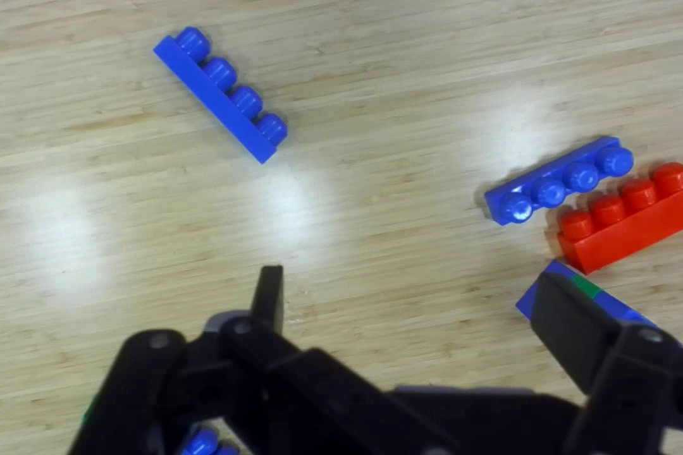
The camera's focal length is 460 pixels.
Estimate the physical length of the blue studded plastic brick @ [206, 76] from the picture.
4.7 in.
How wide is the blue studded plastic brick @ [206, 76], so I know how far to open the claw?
1.4 in.
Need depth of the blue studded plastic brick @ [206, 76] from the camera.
15.0 in.
